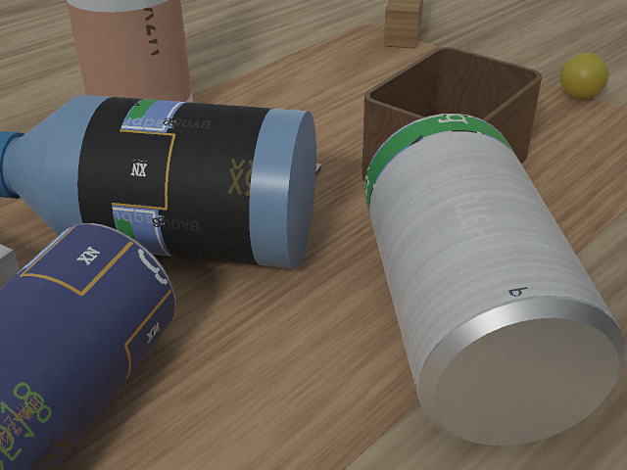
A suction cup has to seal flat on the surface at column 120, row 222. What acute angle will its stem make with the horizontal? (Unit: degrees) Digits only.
1
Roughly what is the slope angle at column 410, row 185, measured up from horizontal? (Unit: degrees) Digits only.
41
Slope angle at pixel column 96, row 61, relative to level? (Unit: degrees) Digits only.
90
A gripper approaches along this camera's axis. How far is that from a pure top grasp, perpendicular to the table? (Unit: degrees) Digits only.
53
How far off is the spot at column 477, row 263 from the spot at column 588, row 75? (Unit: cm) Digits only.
25.6
